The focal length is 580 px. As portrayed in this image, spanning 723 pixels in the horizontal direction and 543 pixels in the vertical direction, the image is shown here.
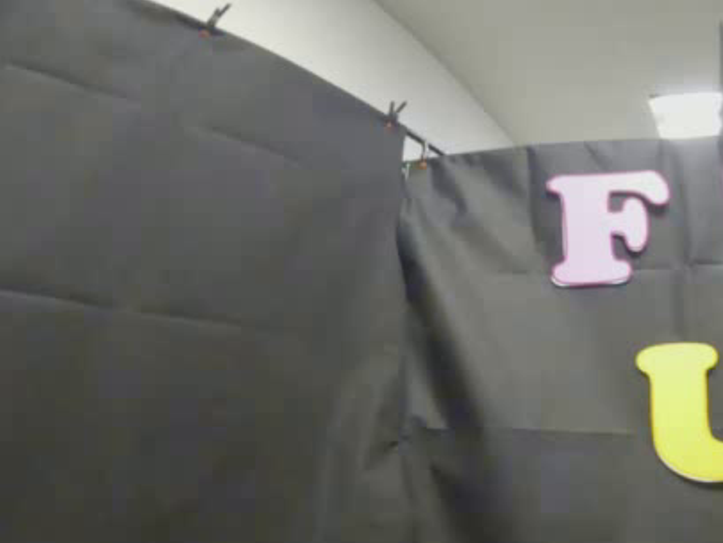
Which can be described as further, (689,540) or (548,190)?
(548,190)

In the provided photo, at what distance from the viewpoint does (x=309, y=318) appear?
1129mm

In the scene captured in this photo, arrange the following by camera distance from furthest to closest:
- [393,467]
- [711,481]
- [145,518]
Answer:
[393,467] > [711,481] > [145,518]

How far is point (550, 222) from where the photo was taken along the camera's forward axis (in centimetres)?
138.2

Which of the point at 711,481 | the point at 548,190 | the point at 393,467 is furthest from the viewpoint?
the point at 548,190

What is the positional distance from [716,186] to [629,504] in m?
0.95

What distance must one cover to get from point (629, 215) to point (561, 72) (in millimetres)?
1815

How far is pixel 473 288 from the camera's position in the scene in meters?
1.35

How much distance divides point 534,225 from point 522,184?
0.16 metres

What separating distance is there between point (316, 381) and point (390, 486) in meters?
0.31

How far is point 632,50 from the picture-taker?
242.2 cm

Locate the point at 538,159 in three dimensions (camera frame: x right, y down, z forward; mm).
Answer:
(465, -369, 1517)

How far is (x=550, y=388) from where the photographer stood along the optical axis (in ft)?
3.76

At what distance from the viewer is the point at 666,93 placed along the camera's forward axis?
2670 mm

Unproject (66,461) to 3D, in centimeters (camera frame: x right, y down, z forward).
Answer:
(-43.0, 25.9, 69.0)

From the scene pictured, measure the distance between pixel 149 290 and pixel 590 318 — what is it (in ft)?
3.01

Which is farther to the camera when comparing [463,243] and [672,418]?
[463,243]

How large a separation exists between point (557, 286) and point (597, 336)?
0.568 feet

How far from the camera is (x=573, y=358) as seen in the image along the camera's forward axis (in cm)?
116.7

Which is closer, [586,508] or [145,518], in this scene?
[145,518]

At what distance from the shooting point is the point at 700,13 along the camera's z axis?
2023 mm

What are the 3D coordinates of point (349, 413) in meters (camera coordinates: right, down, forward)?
(-0.030, 0.321, 1.121)

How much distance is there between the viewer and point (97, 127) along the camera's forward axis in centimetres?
88.2
